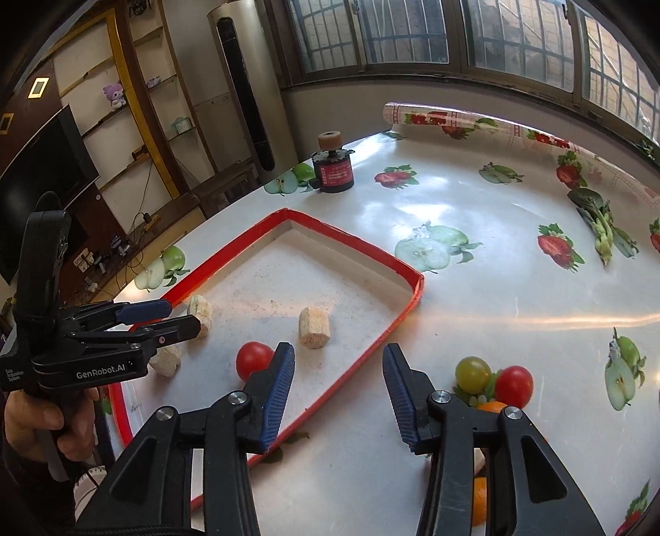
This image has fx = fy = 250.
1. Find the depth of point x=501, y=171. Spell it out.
Thirty-six centimetres
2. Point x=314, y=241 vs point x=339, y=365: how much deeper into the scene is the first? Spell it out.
Eleven centimetres
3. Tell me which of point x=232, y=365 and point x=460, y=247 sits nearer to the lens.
Point x=232, y=365
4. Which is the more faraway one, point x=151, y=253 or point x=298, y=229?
Point x=151, y=253
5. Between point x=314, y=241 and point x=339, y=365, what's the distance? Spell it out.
Sixteen centimetres
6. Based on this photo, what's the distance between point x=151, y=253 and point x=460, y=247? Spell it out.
One hundred eighty-one centimetres
